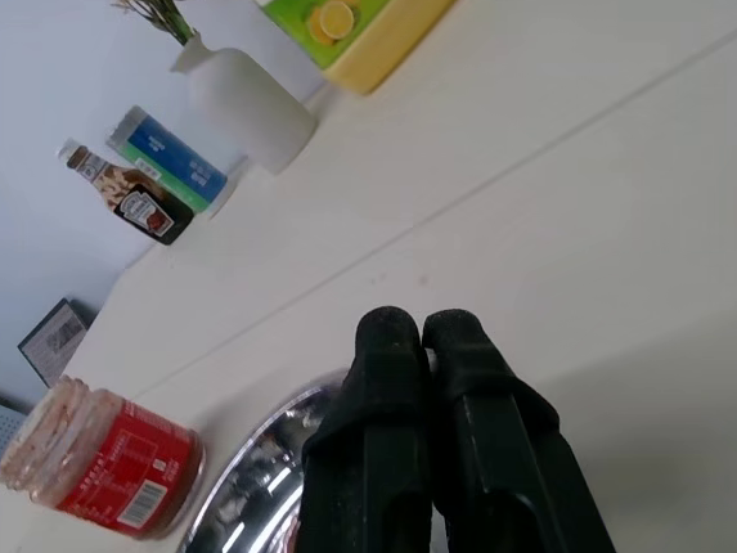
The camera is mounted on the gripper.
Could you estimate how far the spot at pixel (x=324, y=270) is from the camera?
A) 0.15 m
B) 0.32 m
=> B
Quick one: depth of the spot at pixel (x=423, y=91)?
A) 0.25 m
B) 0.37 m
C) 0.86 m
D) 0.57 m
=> B
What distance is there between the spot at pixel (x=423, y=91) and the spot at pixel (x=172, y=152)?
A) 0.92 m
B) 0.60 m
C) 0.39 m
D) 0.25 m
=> C
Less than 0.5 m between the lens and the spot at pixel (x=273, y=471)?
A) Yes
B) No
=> A
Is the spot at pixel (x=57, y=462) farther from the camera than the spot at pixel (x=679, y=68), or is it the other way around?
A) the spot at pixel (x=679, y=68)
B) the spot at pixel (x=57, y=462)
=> B
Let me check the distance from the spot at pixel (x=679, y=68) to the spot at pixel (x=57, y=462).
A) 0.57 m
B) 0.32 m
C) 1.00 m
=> B
